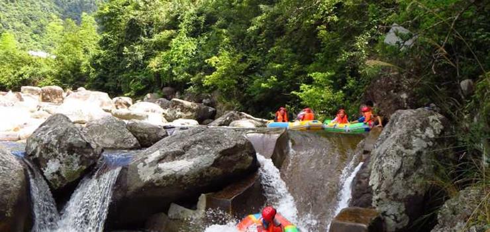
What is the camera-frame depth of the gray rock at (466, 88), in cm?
518.0
